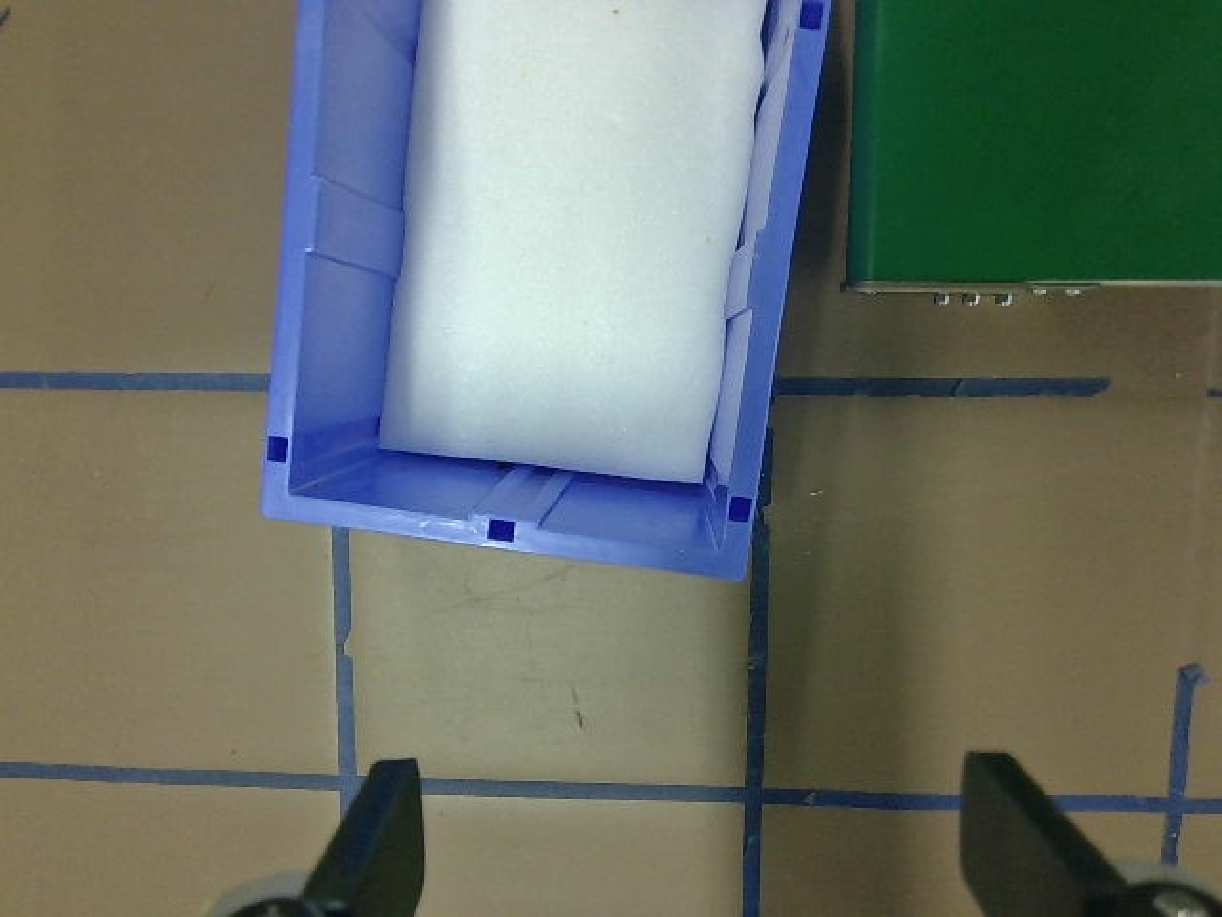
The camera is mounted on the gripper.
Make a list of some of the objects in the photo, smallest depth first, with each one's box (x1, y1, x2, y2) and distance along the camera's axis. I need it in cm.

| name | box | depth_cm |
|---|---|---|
| blue plastic bin | [263, 0, 831, 579] | 38.0 |
| white foam block | [380, 0, 764, 481] | 44.0 |

